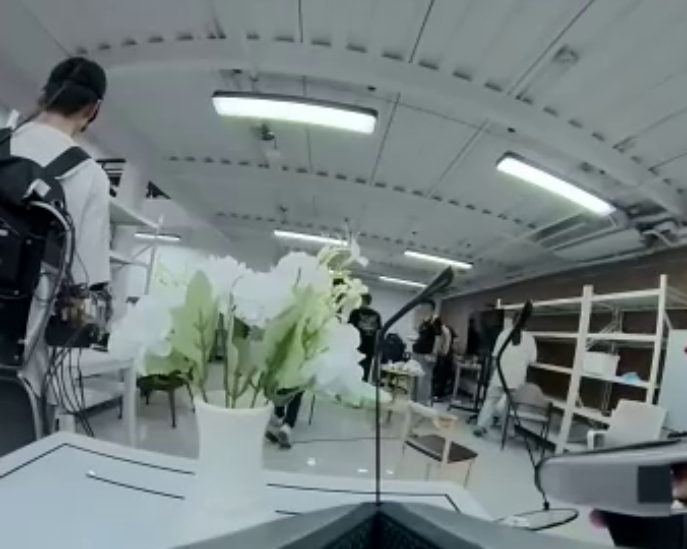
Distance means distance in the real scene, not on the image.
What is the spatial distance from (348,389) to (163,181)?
455.6cm

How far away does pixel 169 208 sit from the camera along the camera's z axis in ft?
17.397

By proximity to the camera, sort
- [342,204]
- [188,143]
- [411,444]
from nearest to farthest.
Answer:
[411,444], [188,143], [342,204]

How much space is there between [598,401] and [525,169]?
2.822 m

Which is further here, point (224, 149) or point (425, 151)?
point (224, 149)

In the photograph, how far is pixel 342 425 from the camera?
315.8 cm

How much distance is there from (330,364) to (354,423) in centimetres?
353.9

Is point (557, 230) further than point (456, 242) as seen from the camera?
No

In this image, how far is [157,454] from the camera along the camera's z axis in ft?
1.494

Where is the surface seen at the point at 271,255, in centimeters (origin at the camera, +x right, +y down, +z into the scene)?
(-123.8, -34.9, 534.5)

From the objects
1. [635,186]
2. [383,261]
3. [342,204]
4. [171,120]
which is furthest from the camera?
[383,261]

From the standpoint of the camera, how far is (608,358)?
2415 millimetres

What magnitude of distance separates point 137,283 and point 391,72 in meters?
4.308

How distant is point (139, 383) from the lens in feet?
8.619

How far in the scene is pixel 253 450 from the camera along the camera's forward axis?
0.644ft

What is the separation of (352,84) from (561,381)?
4.199 meters

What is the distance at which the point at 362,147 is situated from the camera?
3.193m

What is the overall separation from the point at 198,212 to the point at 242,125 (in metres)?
2.286

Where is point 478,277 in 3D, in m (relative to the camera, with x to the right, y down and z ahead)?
(2.450, -0.015, 5.312)

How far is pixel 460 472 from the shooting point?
5.082 feet

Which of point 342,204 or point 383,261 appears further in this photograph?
point 383,261

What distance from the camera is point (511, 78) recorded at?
1870 mm

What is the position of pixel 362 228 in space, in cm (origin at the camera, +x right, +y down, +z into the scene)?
(32.3, -78.9, 533.1)
